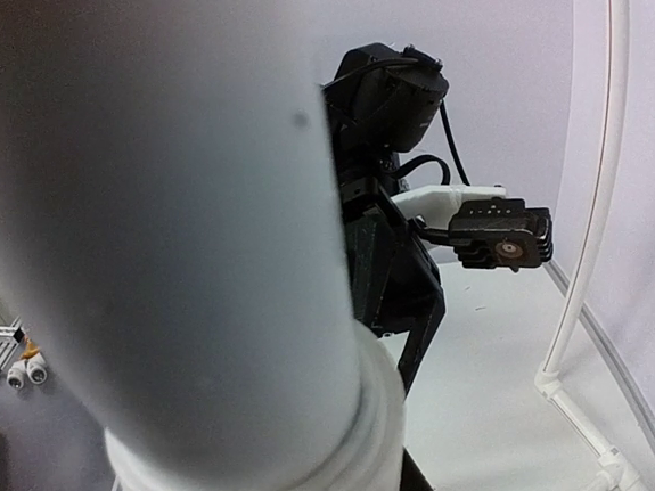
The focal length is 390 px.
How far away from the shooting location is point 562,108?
0.676 meters

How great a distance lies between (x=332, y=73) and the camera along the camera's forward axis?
2.110 ft

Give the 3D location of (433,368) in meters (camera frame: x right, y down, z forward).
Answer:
(0.173, 0.199, 0.602)

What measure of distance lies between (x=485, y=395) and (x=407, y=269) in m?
0.432

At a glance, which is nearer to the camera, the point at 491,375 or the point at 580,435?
the point at 580,435

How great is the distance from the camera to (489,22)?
59.0 cm

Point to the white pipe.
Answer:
(156, 223)

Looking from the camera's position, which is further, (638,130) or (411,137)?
(638,130)

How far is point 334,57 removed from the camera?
628 millimetres

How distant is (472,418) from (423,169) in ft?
1.519

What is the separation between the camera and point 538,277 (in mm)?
749

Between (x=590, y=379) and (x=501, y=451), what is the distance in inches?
8.29

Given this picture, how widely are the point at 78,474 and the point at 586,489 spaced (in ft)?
2.431

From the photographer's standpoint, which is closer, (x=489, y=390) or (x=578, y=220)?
(x=489, y=390)

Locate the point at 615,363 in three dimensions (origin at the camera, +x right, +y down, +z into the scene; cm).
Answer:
(50.8, 20.5, 54.2)

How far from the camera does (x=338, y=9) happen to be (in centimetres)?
58.1

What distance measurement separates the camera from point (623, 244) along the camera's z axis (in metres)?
0.553

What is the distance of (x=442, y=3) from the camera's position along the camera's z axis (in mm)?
575
